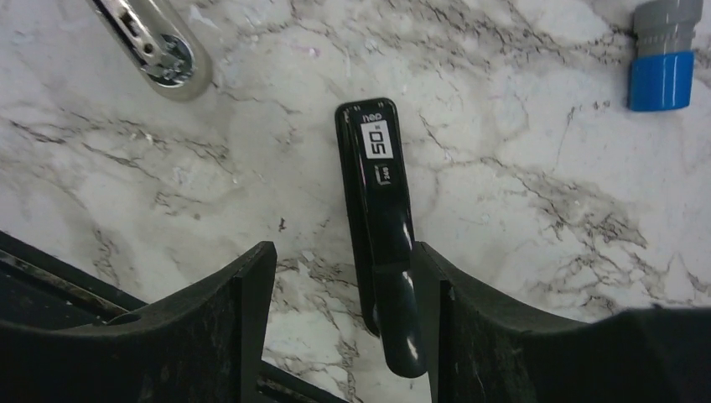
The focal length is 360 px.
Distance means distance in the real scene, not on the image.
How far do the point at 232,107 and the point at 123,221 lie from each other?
10.1 centimetres

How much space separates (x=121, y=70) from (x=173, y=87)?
0.035 metres

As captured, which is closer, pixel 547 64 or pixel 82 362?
pixel 82 362

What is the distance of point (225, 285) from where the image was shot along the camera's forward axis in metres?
0.096

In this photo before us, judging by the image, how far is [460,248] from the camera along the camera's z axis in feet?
0.797

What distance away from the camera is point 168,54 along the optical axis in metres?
0.187

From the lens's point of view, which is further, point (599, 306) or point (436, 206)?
point (599, 306)

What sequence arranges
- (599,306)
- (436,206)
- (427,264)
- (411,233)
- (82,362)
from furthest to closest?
1. (599,306)
2. (436,206)
3. (411,233)
4. (427,264)
5. (82,362)

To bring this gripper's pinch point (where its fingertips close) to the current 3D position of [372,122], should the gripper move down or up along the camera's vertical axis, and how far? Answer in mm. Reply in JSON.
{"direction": "up", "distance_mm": 60}

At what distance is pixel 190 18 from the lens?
0.671 feet

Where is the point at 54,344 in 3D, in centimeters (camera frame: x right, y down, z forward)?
(-3.7, 1.7, 4.4)

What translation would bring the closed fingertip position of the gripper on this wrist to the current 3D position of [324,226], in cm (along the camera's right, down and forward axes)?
(-1.6, -0.4, 8.6)

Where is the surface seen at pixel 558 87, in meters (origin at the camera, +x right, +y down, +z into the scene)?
(0.125, -0.072, 0.224)

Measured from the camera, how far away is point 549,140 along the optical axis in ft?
0.756

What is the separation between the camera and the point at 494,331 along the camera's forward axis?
0.198 ft

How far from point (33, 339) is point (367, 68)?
203 millimetres

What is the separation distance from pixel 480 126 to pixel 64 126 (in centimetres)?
25.1

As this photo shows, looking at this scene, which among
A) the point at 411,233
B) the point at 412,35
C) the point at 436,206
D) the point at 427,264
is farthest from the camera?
the point at 436,206

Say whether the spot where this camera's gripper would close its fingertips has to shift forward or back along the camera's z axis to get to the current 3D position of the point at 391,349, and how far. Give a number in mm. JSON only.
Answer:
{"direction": "forward", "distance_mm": 40}

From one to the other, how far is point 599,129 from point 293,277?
219 millimetres

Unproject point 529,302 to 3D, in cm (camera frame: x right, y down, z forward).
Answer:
(12.1, 6.9, 25.4)

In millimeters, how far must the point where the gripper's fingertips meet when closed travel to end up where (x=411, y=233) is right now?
53

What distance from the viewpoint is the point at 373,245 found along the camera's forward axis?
18.7cm

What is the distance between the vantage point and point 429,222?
238 millimetres

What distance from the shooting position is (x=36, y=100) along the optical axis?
21.0 centimetres

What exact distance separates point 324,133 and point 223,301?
149 mm

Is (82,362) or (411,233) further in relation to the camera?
(411,233)
